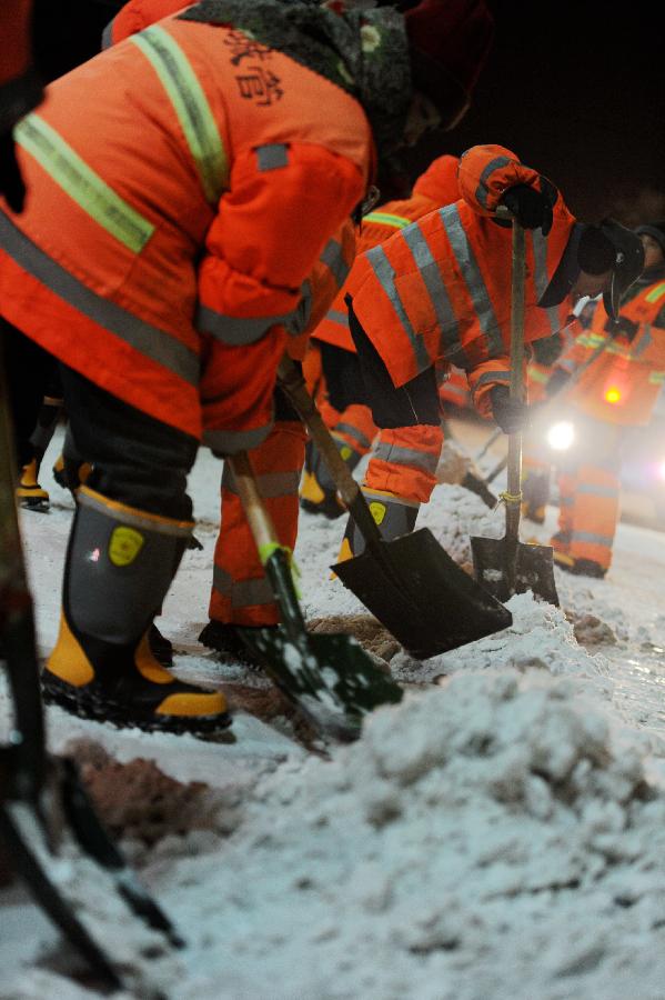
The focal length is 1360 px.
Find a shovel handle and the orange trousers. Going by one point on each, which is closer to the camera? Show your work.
Shovel handle: pixel (515, 379), depth ≈ 367.0 cm
Orange trousers: pixel (238, 538), depth ≈ 304.4 cm
Comparison: 304.4 < 367.0
Answer: orange trousers
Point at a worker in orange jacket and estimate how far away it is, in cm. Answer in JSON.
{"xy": [464, 316], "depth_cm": 366.3}
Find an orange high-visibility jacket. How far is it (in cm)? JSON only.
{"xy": [459, 281], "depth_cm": 363.9}
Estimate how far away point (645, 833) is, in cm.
240.0
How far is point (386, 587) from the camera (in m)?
3.018
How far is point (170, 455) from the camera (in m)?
2.575
